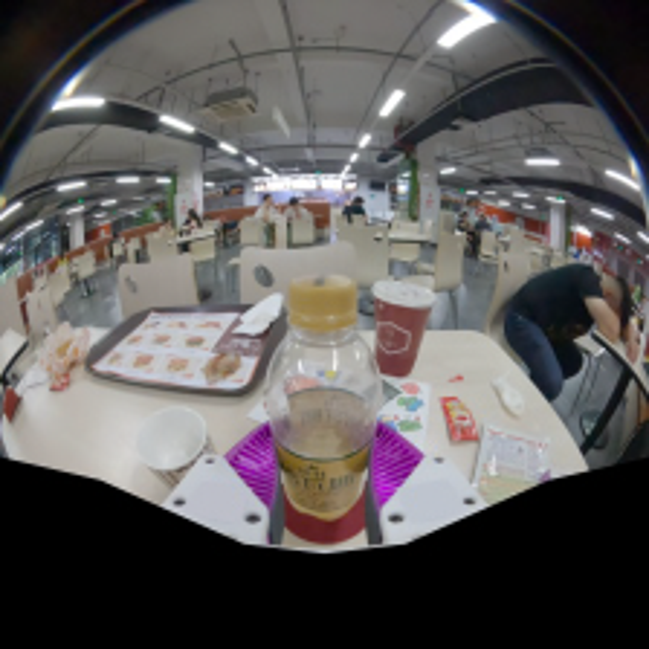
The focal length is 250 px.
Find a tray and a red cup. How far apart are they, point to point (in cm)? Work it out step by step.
Tray: pixel (120, 328), depth ≈ 44.7 cm
Red cup: pixel (401, 311), depth ≈ 30.8 cm
Gap across the image ≈ 58.1 cm
Depth gap = 44.7 - 30.8 = 13.9 cm
Distance = √(gap across the image² + depth gap²) = √(58.1² + 13.9²) = 59.7 cm
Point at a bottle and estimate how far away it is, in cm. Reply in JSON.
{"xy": [323, 383], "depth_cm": 8.9}
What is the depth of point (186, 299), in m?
0.71
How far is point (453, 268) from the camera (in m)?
1.65
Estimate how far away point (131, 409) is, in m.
0.27
